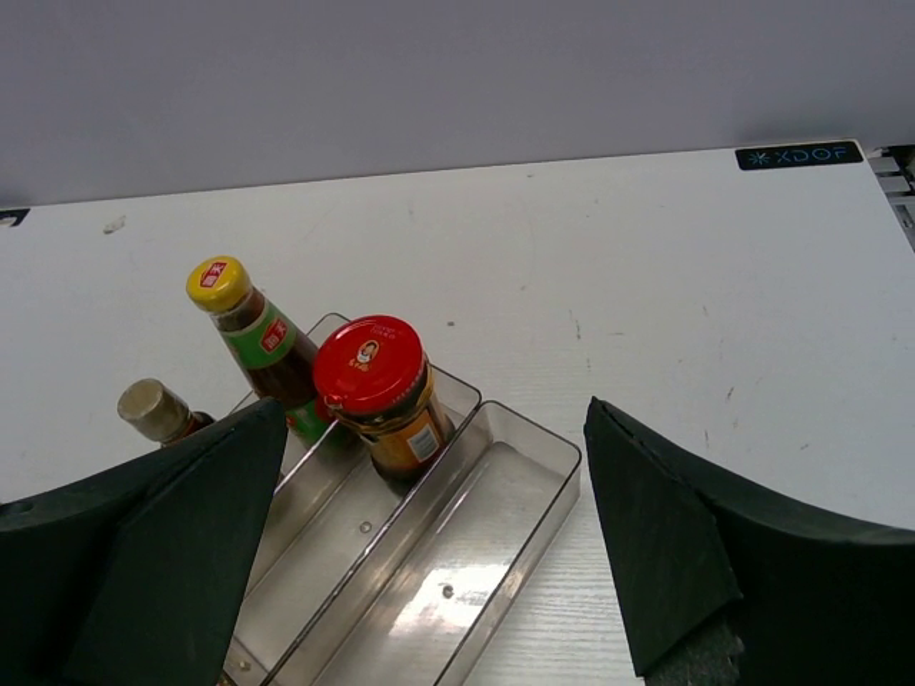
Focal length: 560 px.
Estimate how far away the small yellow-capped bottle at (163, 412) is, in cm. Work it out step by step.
Actual size: about 2.9 cm
Edge pixels: (146, 438), (176, 395)
Size in the image = sqrt((176 - 146)^2 + (438 - 395)^2) = 52 px
Depth = focal length * actual size / size in the image = 560 * 2.9 / 52 = 31.2 cm
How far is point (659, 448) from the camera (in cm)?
10.9
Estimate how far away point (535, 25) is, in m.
0.496
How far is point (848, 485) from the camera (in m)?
0.365
